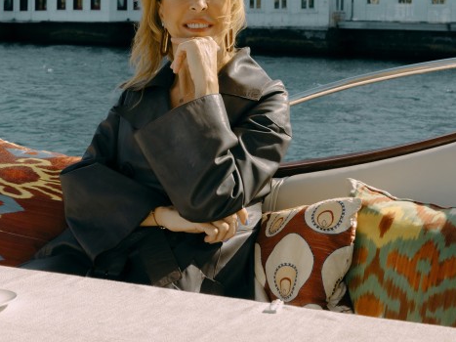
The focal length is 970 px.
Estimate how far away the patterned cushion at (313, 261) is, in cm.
145.4
